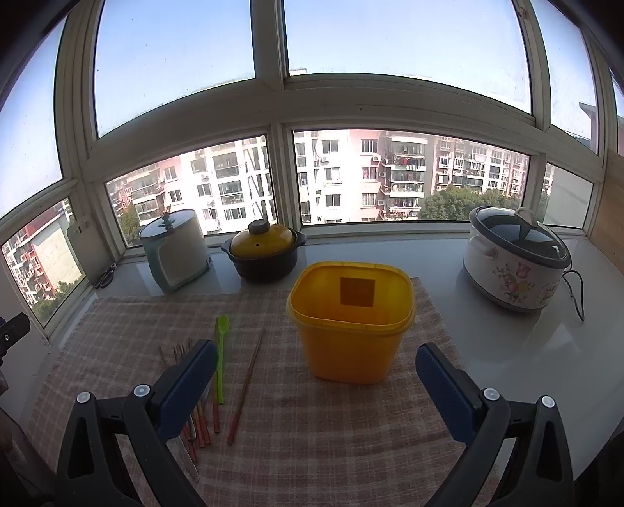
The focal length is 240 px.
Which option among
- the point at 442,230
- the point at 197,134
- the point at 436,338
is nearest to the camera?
the point at 436,338

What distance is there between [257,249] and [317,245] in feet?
0.718

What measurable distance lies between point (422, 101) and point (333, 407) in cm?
66.2

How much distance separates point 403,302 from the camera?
0.292 metres

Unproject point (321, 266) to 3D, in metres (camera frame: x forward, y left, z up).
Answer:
(0.328, -0.009, 0.008)

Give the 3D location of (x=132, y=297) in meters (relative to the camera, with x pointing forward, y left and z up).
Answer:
(0.515, 0.500, -0.071)

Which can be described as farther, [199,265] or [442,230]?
[442,230]

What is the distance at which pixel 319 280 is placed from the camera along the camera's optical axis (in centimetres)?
33.6

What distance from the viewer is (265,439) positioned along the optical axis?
0.833 feet

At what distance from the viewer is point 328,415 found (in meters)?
0.280

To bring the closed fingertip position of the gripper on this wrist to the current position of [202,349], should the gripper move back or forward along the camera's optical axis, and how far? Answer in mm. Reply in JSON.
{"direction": "back", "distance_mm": 35}

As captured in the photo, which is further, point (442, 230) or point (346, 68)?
point (442, 230)

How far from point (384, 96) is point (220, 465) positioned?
754 mm

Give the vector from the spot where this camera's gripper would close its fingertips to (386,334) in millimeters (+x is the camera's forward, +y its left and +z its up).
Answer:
(96, -70, -25)

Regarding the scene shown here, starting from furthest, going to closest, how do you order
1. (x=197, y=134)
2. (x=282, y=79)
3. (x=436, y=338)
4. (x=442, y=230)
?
(x=442, y=230), (x=197, y=134), (x=282, y=79), (x=436, y=338)

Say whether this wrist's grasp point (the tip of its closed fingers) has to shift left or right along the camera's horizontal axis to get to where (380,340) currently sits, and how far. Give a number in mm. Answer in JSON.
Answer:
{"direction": "right", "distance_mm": 67}

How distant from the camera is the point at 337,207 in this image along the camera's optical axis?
2.232 ft

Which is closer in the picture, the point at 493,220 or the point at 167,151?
the point at 493,220

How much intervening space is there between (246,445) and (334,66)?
0.795 meters

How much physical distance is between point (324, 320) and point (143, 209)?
774 mm

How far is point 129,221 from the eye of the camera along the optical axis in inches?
26.50

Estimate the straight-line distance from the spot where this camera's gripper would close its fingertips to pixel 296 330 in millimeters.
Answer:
296

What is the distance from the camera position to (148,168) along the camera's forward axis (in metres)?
0.572

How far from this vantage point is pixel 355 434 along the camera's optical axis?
9.96 inches

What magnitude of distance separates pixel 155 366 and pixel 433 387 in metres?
0.449

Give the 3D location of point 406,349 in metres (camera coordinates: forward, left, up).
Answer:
(0.357, -0.150, -0.126)

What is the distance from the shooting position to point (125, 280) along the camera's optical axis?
1.950 feet
